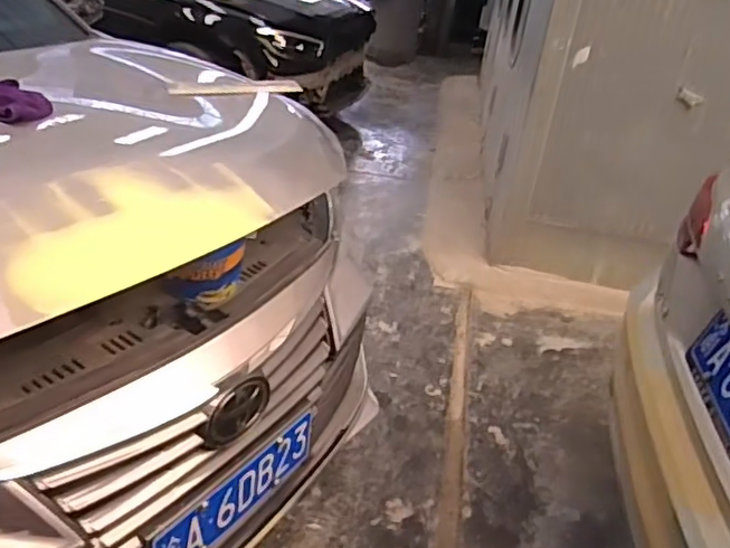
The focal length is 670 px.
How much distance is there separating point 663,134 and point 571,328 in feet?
2.679

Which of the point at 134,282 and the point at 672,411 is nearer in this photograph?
the point at 134,282

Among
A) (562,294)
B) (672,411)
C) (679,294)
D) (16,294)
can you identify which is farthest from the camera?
(562,294)

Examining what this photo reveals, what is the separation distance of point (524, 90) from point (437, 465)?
156.6 centimetres

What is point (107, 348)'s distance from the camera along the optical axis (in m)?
1.157

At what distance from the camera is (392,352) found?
97.22 inches

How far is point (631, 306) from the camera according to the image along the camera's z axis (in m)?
1.730

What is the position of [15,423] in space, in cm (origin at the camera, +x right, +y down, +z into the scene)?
(-52.4, 22.3, 100.2)

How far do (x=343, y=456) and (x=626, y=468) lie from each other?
0.847m

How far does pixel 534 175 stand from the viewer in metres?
2.803

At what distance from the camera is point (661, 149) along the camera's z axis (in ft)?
8.564

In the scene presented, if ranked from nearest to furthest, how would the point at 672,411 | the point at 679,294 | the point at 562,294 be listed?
the point at 672,411 < the point at 679,294 < the point at 562,294

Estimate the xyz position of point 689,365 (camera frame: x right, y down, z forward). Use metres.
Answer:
(0.657, 0.183, 1.406)

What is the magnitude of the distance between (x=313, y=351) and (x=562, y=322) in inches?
61.80

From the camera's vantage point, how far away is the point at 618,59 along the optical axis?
249.8 cm

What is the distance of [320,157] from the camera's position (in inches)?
58.33

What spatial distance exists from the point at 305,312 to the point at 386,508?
2.489 ft

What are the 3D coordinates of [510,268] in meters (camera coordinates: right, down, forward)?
(0.605, -0.023, 2.849)

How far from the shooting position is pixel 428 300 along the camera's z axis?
2819 millimetres

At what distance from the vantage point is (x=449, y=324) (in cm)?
268.3

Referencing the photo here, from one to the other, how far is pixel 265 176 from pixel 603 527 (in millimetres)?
1343

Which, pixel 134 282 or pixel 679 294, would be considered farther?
pixel 679 294

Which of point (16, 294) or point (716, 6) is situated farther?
point (716, 6)
